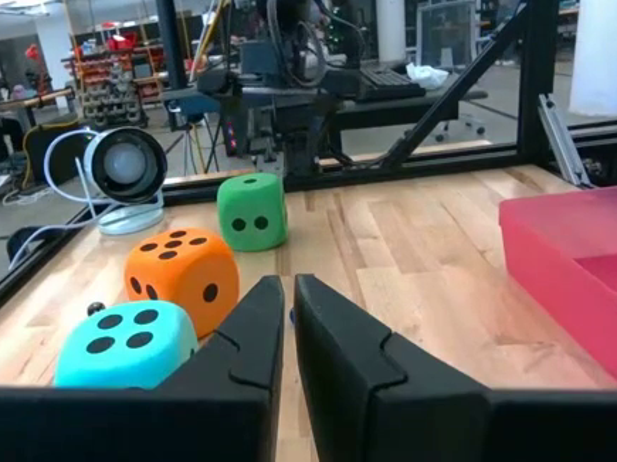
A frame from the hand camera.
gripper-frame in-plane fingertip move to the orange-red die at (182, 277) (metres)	left 0.065, down 0.128
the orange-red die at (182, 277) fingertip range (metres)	0.286
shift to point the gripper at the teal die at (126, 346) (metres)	left 0.084, down 0.119
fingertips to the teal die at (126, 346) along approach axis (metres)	0.140
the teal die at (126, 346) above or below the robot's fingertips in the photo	below
